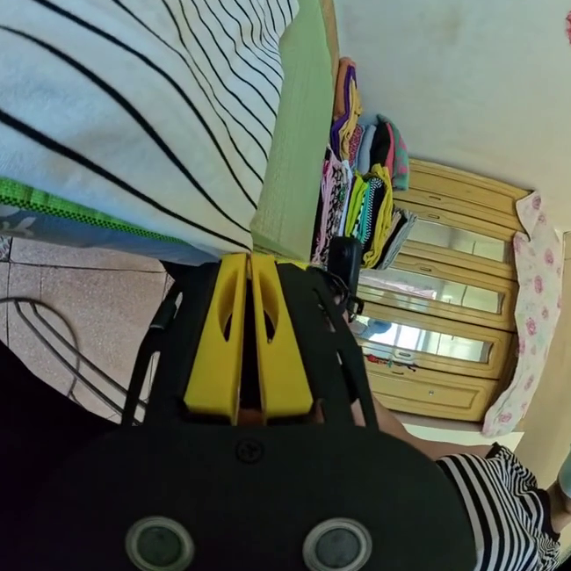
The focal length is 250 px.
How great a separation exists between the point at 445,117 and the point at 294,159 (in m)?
1.433

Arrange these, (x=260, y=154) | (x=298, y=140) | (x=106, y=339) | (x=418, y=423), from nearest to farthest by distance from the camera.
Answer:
(x=260, y=154) < (x=298, y=140) < (x=106, y=339) < (x=418, y=423)

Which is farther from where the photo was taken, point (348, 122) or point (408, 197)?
point (408, 197)

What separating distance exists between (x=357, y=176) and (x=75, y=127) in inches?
40.18

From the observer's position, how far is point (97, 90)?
5.7cm

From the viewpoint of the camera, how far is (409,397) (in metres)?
1.823

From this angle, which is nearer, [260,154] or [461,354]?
[260,154]

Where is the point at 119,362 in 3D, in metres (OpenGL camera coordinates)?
(-0.690, -0.342, -0.872)

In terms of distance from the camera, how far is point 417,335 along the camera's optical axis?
1869 millimetres

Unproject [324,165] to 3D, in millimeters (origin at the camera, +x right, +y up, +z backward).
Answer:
(167, 473, -920)

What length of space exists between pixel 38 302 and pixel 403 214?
1.845 meters

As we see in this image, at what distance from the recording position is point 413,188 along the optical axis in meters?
1.745

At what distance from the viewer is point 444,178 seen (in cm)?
170.0

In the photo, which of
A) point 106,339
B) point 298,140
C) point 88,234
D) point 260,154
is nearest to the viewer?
point 88,234

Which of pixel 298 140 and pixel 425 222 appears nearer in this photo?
pixel 298 140

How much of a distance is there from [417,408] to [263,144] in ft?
7.428

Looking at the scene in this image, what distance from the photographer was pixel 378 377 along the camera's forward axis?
187.9 centimetres

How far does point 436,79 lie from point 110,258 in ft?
5.647

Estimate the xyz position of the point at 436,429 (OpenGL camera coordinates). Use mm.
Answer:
(1215, -1130, -1599)

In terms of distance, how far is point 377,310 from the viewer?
1.869m

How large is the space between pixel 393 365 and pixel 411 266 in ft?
2.563

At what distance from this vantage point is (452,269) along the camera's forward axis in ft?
5.738

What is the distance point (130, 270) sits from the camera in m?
0.811
